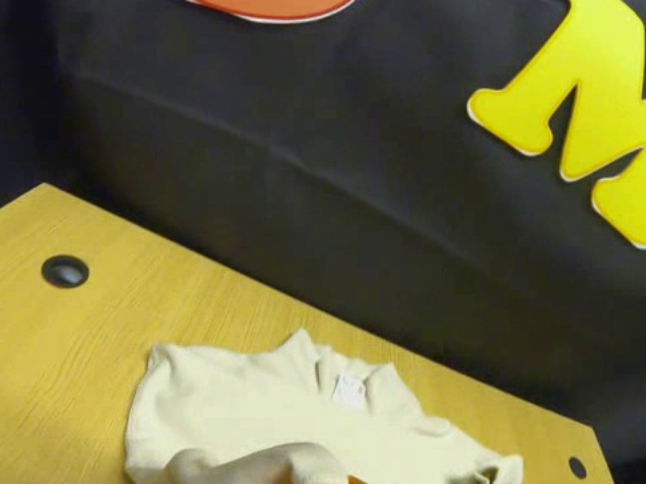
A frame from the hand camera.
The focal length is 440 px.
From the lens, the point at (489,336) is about 57 cm away.
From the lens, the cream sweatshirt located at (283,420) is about 35 cm away.
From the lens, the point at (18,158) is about 50 cm away.
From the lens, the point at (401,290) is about 55 cm away.
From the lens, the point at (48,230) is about 43 cm away.
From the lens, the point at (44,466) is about 21 cm away.
